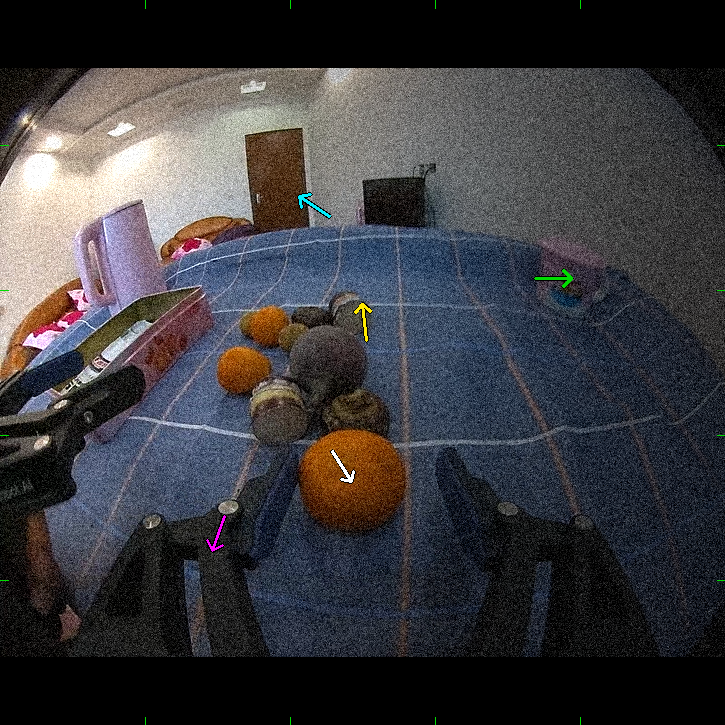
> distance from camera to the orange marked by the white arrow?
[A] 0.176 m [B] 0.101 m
[B]
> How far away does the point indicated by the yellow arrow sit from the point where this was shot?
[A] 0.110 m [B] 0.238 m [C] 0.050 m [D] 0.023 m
[B]
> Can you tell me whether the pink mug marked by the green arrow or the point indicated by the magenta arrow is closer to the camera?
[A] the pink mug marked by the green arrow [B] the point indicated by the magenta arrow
[B]
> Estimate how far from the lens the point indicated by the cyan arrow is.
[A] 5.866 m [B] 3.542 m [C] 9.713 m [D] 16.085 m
[B]
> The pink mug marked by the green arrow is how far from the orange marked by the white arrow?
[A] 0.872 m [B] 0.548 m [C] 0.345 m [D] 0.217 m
[C]
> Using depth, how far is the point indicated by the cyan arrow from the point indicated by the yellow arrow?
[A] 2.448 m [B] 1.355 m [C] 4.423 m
[C]
